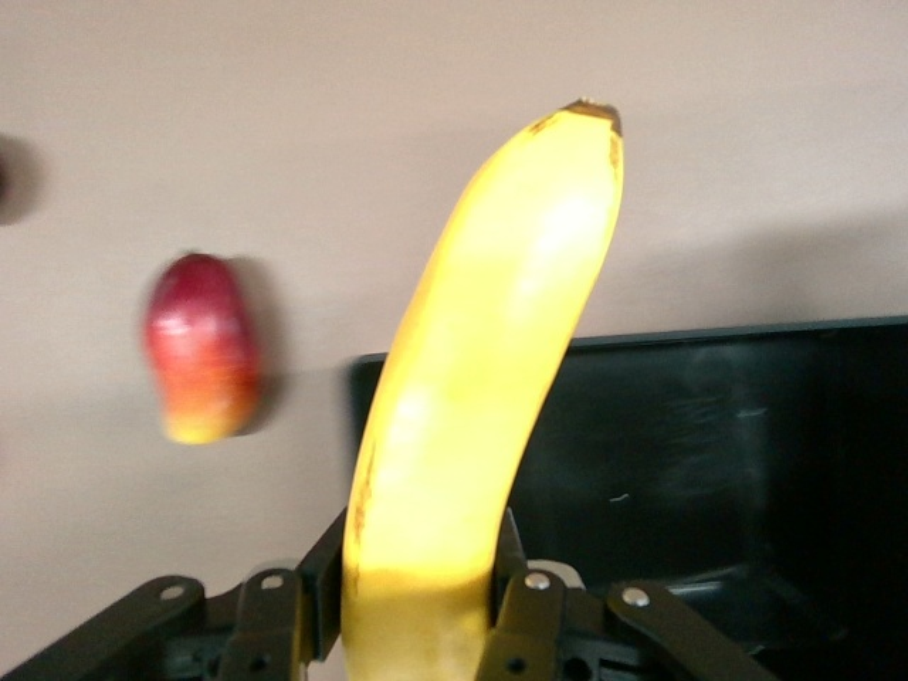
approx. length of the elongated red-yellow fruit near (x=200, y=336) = 0.113 metres
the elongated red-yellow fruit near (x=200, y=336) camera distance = 0.322 metres
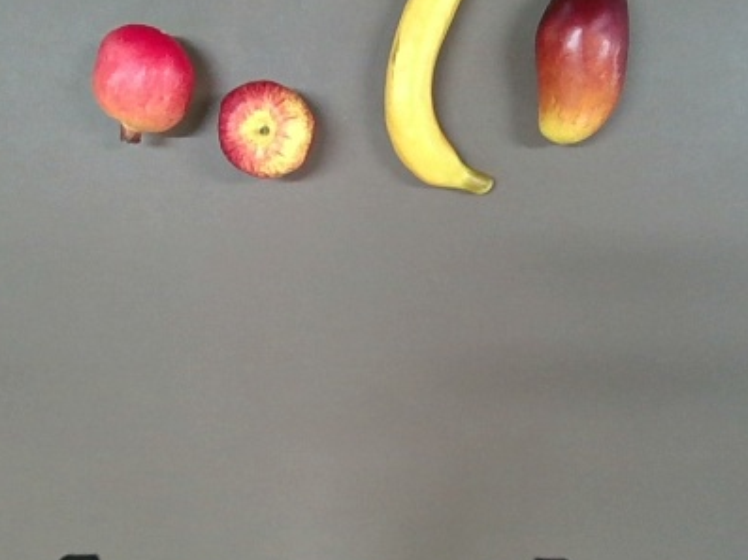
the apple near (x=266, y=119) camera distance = 0.543 metres
